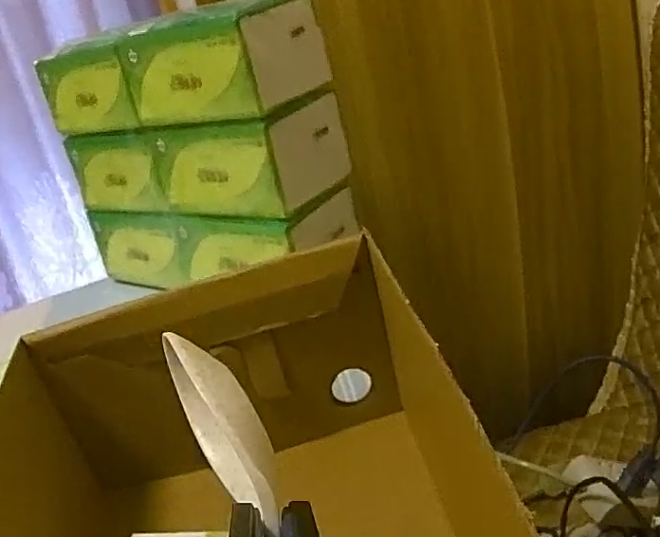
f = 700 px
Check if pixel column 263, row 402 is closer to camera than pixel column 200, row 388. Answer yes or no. no
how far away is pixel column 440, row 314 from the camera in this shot 86.3 cm
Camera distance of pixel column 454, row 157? 78.4 cm
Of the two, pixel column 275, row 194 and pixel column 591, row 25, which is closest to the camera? pixel column 275, row 194
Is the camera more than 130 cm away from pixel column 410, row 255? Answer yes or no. no
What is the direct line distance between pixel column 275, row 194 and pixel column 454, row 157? 31.8 cm
